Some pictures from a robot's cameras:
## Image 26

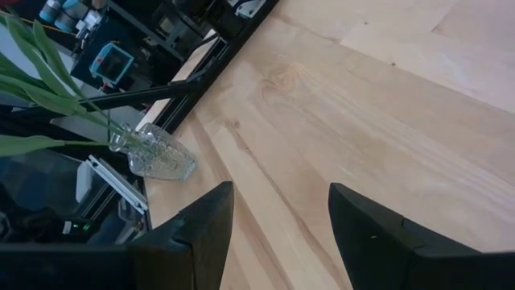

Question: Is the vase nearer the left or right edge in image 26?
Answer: left

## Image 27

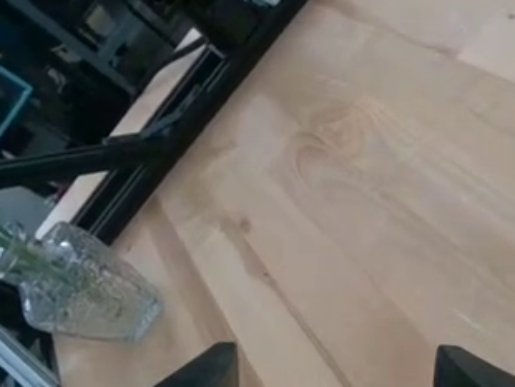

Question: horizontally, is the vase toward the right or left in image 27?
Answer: left

